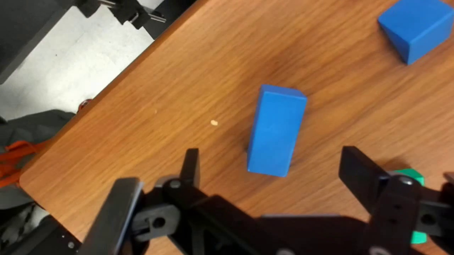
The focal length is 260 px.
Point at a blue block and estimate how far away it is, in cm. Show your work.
Pixel: (281, 105)
Opposite edges: (266, 174), (285, 88)
Apparent span = √((285 − 266)² + (174 − 88)²) = 88 px
Actual span ≈ 6.4 cm
Distance = focal length × actual span / apparent span = 260 × 6.4 / 88 = 18.9 cm
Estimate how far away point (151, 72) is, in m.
0.203
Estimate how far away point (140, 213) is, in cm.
10.1
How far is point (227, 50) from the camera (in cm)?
19.2
